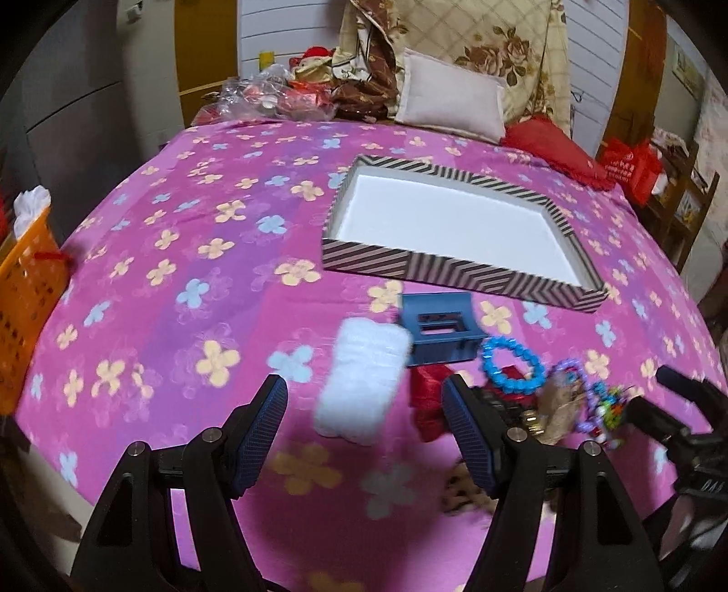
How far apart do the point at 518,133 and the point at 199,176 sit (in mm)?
973

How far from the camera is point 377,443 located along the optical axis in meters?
0.174

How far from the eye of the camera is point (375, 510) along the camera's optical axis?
144 mm

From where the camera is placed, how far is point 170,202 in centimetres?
35.7

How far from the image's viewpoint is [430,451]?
0.561 ft

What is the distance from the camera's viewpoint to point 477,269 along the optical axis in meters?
0.242

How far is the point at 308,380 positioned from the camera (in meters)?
0.200

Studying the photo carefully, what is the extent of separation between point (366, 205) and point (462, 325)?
0.704 ft

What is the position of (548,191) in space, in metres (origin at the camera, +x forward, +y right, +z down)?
(0.489, 0.412, -0.255)

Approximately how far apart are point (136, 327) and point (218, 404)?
134 millimetres

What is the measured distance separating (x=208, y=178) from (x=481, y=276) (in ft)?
1.527

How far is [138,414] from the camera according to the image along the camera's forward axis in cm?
16.1

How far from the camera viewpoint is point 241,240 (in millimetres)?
297

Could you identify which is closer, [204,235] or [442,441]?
[442,441]

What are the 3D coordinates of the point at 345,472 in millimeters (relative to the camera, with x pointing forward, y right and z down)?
(159, -12, 108)

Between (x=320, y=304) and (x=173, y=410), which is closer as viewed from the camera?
(x=173, y=410)

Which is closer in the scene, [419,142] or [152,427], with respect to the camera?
[152,427]

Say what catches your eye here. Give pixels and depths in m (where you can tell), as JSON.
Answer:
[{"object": "blue bead bracelet", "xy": [512, 366]}, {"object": "white scrunchie", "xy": [364, 377], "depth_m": 0.164}, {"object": "orange basket", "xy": [23, 291]}, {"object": "striped box", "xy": [454, 269], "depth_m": 0.247}, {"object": "red scrunchie", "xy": [427, 401], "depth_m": 0.181}, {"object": "pink flowered bedspread", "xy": [182, 274], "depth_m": 0.259}]
